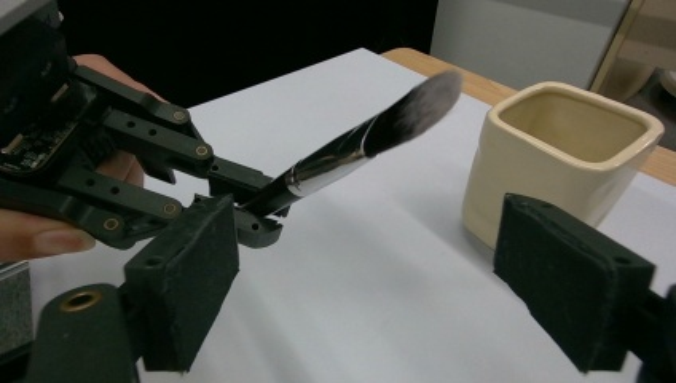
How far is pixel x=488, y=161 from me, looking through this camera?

Pixel x=488, y=161 sits 23.2 cm from the camera.

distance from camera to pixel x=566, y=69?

Pixel x=566, y=69 is at a depth of 127.3 cm.

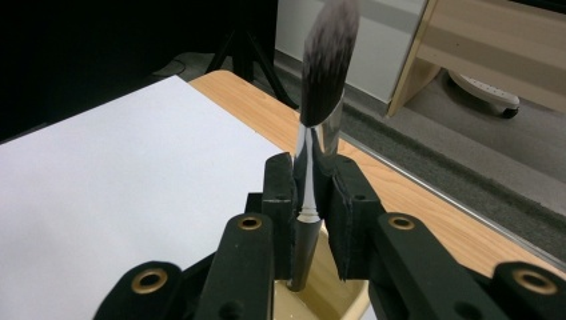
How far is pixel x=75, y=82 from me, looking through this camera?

Pixel x=75, y=82 sits 118.5 cm from the camera.

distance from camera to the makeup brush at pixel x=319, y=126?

The makeup brush at pixel x=319, y=126 is at a depth of 8.4 cm.

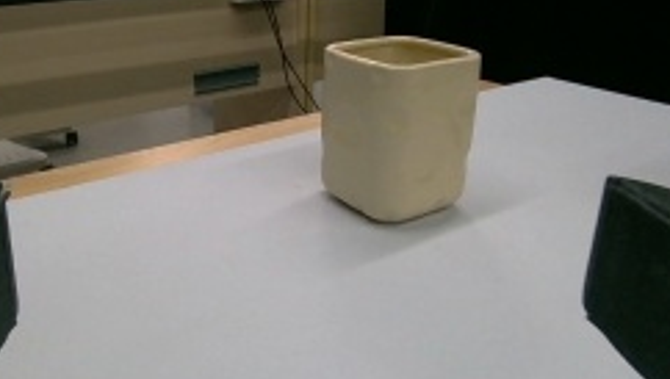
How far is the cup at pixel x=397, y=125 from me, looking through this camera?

The cup at pixel x=397, y=125 sits 37.4 cm from the camera.

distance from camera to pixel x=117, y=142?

Pixel x=117, y=142 is at a depth of 217.7 cm.

